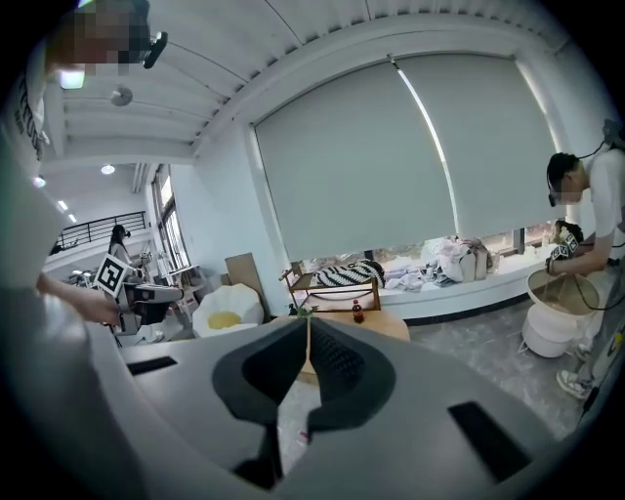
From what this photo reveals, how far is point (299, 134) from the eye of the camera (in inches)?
51.77

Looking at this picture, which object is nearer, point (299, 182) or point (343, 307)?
point (343, 307)

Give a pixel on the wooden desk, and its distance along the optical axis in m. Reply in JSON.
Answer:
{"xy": [392, 325], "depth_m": 0.740}

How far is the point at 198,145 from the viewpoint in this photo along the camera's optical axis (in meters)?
1.621

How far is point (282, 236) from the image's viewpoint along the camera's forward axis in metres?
1.702

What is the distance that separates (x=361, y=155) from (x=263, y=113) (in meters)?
1.343

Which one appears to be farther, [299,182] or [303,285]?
[299,182]

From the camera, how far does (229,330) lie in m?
1.351

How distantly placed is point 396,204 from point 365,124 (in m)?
0.773

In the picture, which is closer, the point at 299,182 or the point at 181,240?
the point at 299,182

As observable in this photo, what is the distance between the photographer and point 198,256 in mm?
2388

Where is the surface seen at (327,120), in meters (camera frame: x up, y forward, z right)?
(1.233, 1.164, 0.163)

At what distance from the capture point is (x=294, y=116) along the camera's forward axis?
1280 millimetres

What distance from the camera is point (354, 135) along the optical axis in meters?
1.108

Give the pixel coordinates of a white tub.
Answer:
(556,311)

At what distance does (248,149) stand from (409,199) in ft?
5.746

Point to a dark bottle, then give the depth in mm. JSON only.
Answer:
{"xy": [358, 313], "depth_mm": 833}

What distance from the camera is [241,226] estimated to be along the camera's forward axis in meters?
1.672

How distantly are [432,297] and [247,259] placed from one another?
1.966 m

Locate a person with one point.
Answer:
[607, 195]

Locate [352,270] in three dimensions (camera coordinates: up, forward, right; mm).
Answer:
(-148, 950, 273)
